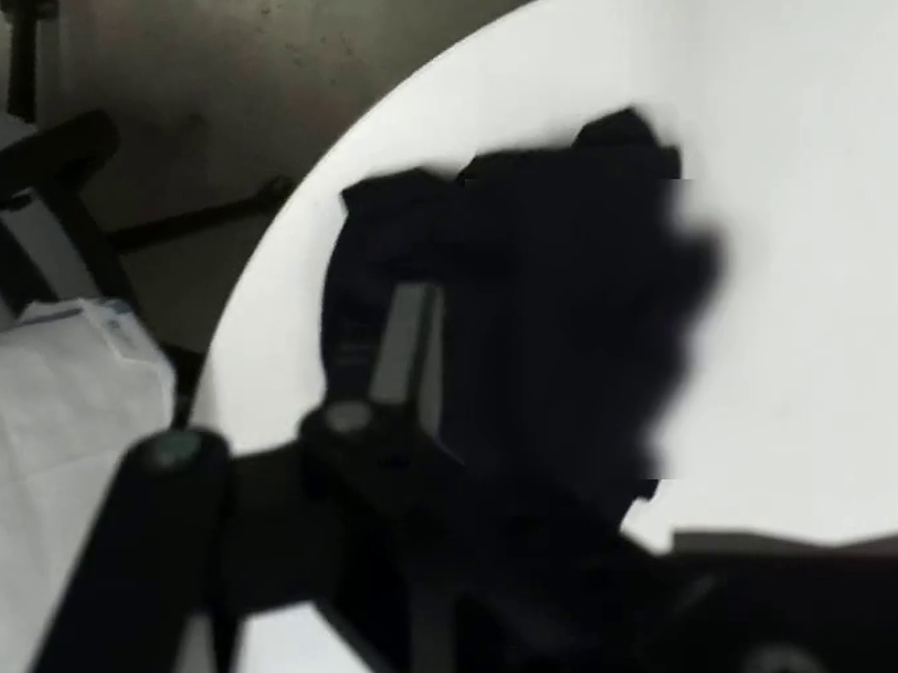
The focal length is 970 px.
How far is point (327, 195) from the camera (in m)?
0.660
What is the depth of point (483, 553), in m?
0.087
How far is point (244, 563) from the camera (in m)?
0.108
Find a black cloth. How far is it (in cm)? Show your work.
Position in the image: (561, 258)
Edges: (343, 231), (683, 331)
Size in pixels = √((683 − 343)² + (331 − 231)²) = 354 px
Actual size ≈ 23.6 cm
Distance = focal length × actual size / size in pixels = 970 × 23.6 / 354 = 64.7 cm
